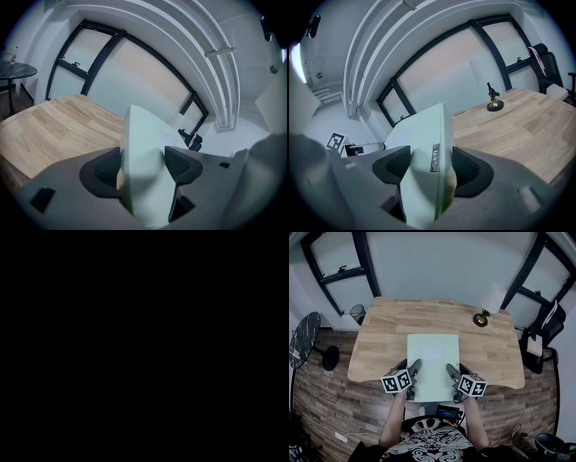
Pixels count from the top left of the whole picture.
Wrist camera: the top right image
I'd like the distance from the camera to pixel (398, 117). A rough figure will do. Roughly 154 centimetres.
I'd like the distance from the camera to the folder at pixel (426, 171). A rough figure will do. Roughly 7 centimetres.
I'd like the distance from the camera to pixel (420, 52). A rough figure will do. Roughly 80 centimetres.
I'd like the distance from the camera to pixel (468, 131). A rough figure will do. Roughly 37 centimetres.
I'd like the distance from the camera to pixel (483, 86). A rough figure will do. Roughly 77 centimetres.
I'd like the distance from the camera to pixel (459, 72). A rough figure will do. Roughly 80 centimetres.
